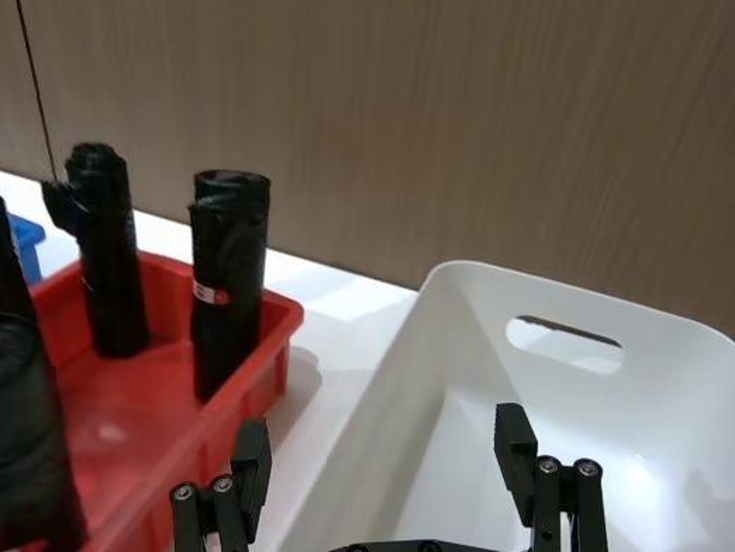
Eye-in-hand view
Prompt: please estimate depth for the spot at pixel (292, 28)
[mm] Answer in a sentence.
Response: The estimated depth of the spot at pixel (292, 28) from the camera is 466 mm.

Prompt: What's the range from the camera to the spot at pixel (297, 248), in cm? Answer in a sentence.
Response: The z-distance from the camera to the spot at pixel (297, 248) is 58.2 cm.

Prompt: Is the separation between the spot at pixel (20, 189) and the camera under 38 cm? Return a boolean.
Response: false

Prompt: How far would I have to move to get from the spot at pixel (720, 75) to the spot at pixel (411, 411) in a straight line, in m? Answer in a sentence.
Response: The segment joining the spot at pixel (720, 75) and the spot at pixel (411, 411) has a length of 0.318 m.

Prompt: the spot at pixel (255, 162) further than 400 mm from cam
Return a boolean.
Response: true

